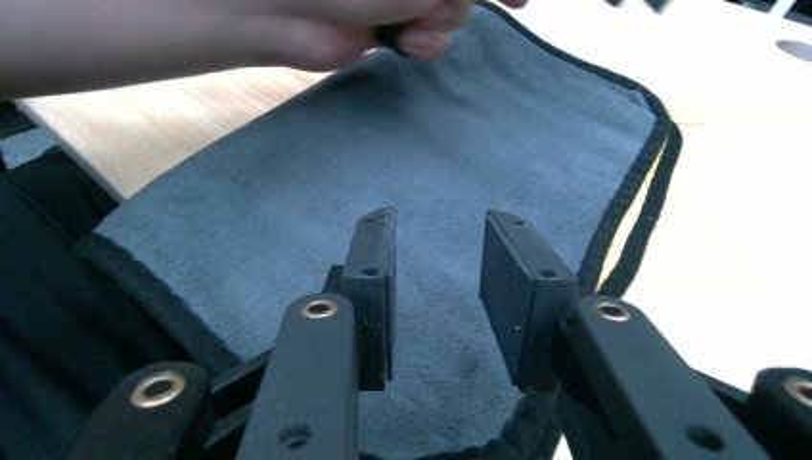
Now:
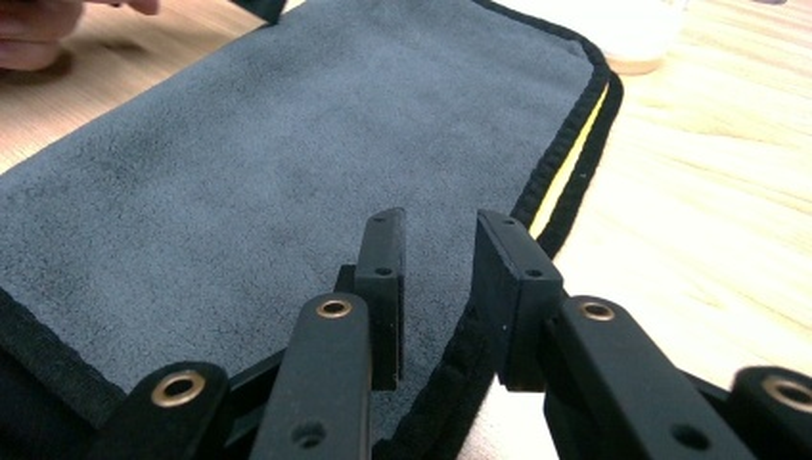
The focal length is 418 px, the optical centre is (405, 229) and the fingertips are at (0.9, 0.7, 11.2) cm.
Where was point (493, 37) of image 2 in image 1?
[559, 82]
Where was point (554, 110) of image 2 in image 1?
[621, 155]
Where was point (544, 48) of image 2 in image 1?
[609, 96]
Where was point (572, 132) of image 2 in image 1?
[639, 176]
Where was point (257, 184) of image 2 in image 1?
[359, 205]
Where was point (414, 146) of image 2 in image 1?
[496, 180]
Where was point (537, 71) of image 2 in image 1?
[603, 118]
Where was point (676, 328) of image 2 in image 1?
[743, 365]
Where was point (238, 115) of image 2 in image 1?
[339, 141]
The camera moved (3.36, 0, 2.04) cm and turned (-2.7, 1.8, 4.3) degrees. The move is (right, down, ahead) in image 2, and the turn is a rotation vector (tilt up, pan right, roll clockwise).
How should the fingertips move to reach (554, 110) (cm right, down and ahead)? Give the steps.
Match in image 1: (621, 155)
Lens distortion: small
Without the rotation = (621, 155) rotated by (2.7, -1.8, -4.3) degrees = (600, 120)
Shift in x = 600 − 554 = 46 px
Pixels from centre = 600 − 405 = 195 px
Depth = (focal length × move right − pixels from centre × move ahead) / shift = (418 × 3.36 − 195 × 2.04) / 46 = (1404.48 − 397.8) / 46 = 1006.68 / 46 = 21.9 cm
Right of the camera = (x − centre x) × depth / focal length = (554 − 405) × 21.9 / 418 = 7.8 cm
Down from the camera = (y − centre y) × depth / focal length = (110 − 229) × 21.9 / 418 = -6.2 cm
Offset = (right, down, depth) − fingertips = (7.8, -6.2, 21.9) − (0.9, 0.7, 11.2) = (6.9, -6.9, 10.7) cm
Between the fingers? no
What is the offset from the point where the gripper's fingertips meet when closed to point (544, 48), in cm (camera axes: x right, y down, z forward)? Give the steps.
Match in image 1: (609, 96)
Lens distortion: small
Without the rotation = (609, 96) rotated by (2.7, -1.8, -4.3) degrees = (585, 61)
Shift in x = 585 − 544 = 41 px
Pixels from centre = 585 − 405 = 180 px
Depth = (focal length × move right − pixels from centre × move ahead) / shift = (418 × 3.36 − 180 × 2.04) / 41 = (1404.48 − 367.2) / 41 = 1037.28 / 41 = 25.3 cm
Right of the camera = (x − centre x) × depth / focal length = (544 − 405) × 25.3 / 418 = 8.4 cm
Down from the camera = (y − centre y) × depth / focal length = (48 − 229) × 25.3 / 418 = -11.0 cm
Offset = (right, down, depth) − fingertips = (8.4, -11.0, 25.3) − (0.9, 0.7, 11.2) = (7.5, -11.7, 14.1) cm
Between the fingers? no
